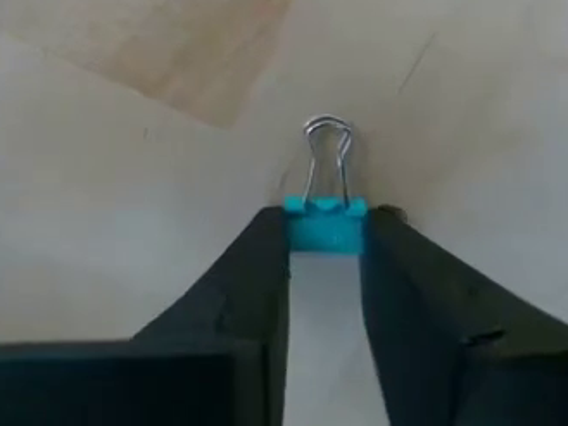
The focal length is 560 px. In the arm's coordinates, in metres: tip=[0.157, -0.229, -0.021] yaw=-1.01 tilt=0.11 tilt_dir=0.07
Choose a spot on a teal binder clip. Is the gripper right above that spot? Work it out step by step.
Teal binder clip: pixel (327, 218)
Spot straight below the gripper: (337, 236)
Offset right in the image ~ -0.003 m
Offset up in the image ~ 0.008 m
Image right, in the arm's axes = (cos(yaw), sin(yaw)) = (cos(-1.01), sin(-1.01)) = (0.532, -0.847)
Image up, in the arm's axes = (-sin(yaw), cos(yaw)) = (0.847, 0.532)
Move = offset right * image right + offset up * image up = -0.003 * (0.532, -0.847) + 0.008 * (0.847, 0.532) = (0.005, 0.007) m
Target = tip + move = (0.157, -0.229) + (0.005, 0.007) = (0.162, -0.222) m
Distance to move = sqrt(0.005**2 + 0.007**2) = 0.009 m
Lined up (within 0.02 m)? 0.009 < 0.02, so yes
